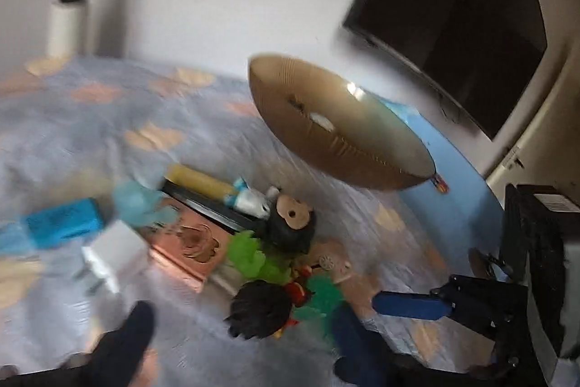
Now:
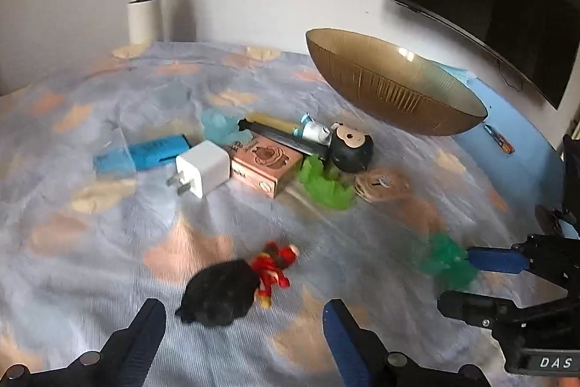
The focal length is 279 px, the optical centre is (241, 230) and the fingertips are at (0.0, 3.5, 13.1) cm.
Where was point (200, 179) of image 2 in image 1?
[114, 277]
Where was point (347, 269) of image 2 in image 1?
[283, 375]
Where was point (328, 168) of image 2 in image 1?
[263, 246]
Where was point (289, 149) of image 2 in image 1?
[218, 226]
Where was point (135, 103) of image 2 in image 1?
[42, 142]
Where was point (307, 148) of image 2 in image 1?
[240, 224]
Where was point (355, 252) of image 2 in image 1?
[292, 354]
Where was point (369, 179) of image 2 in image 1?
[309, 262]
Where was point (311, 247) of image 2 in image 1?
[245, 355]
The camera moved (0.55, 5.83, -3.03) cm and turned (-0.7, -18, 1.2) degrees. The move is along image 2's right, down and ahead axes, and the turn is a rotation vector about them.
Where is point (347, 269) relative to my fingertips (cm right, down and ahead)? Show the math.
Match in image 1: (283, 375)
Lens distortion: too large to triangulate
Depth ≈ 16.3 cm
Right of the camera ≈ 6.5 cm
Down from the camera ≈ 2.4 cm
Offset = (right, down, depth) − fingertips = (6.5, 2.4, 16.3) − (0.0, 3.5, 13.1) = (6.5, -1.1, 3.2) cm
Between the fingers? no
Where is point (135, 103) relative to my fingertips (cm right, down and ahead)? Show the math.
Match in image 1: (42, 142)
Lens distortion: too large to triangulate
Depth ≈ 25.1 cm
Right of the camera ≈ -10.9 cm
Down from the camera ≈ -13.1 cm
Offset = (right, down, depth) − fingertips = (-10.9, -13.1, 25.1) − (0.0, 3.5, 13.1) = (-10.9, -16.6, 12.0) cm
Between the fingers? no
